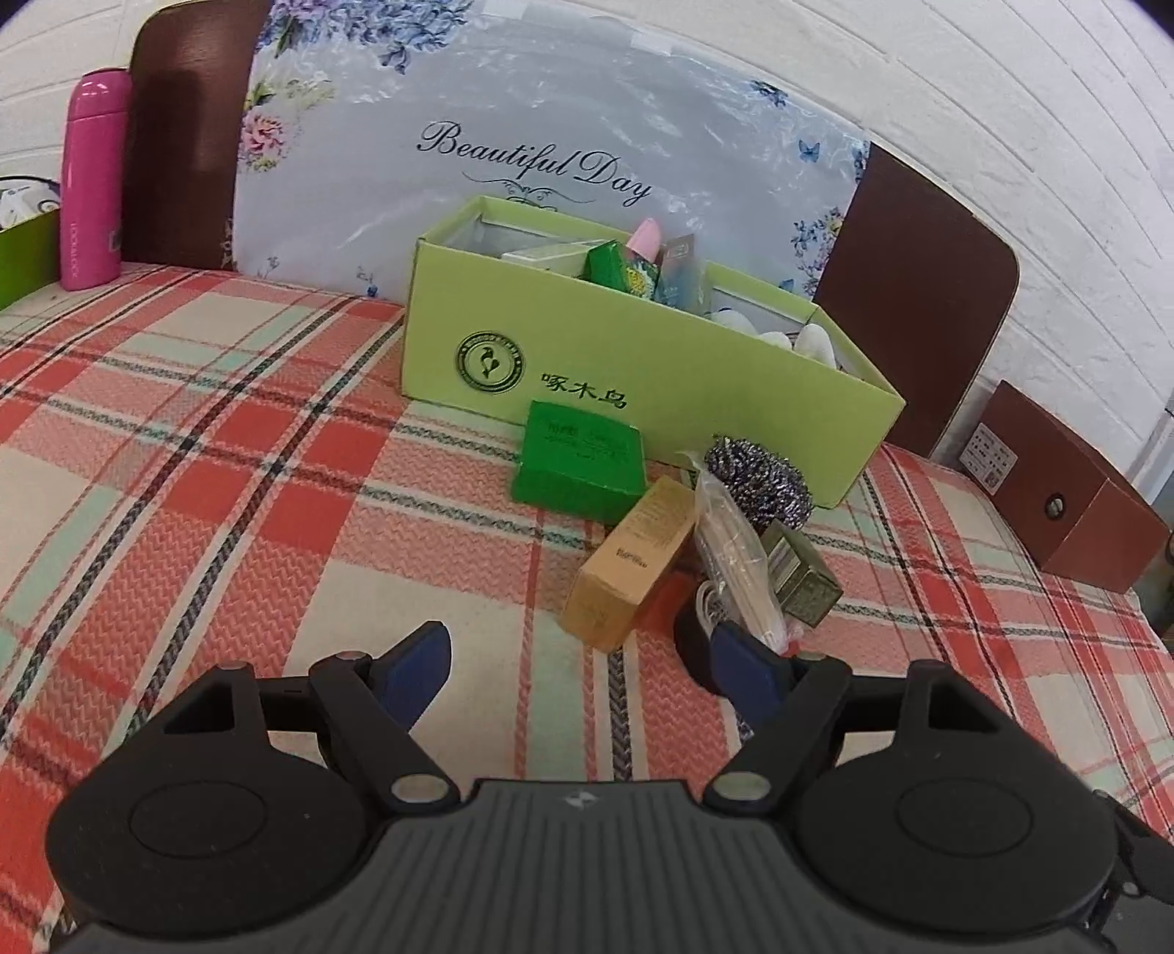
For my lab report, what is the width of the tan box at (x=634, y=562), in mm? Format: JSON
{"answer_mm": 25}
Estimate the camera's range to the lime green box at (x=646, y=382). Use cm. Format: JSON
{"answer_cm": 27.3}
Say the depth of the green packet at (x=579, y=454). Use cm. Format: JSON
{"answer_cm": 25.2}
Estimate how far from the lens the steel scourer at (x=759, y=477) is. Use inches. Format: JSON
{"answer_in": 10.2}
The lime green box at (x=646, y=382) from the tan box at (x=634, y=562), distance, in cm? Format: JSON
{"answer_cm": 11.5}
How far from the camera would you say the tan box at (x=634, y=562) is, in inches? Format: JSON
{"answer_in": 7.6}
